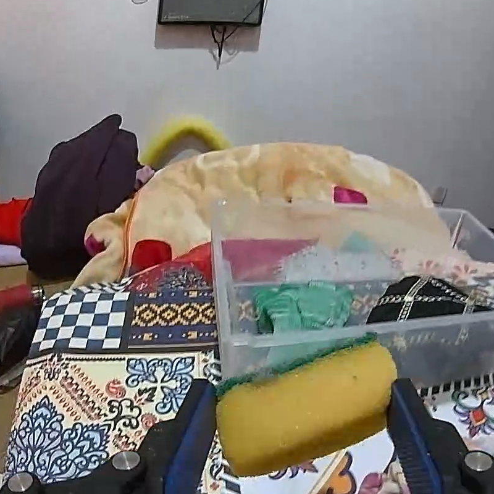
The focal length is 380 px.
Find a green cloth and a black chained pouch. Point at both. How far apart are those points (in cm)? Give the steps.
Green cloth: at (296, 307), depth ~ 27.6 cm
Black chained pouch: at (427, 301), depth ~ 29.0 cm
Difference in the image plane ~ 10.3 cm
Depth difference = 29.0 - 27.6 = 1.4 cm
Distance = sqrt(difference in the image plane**2 + depth difference**2) = sqrt(10.3**2 + 1.4**2) = 10.4 cm
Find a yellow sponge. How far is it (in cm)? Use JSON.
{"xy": [306, 409], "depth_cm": 11.2}
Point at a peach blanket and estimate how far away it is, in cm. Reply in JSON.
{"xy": [278, 183], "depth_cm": 80.9}
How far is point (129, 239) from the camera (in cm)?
63.3
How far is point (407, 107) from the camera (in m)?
1.577
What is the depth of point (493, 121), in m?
1.704
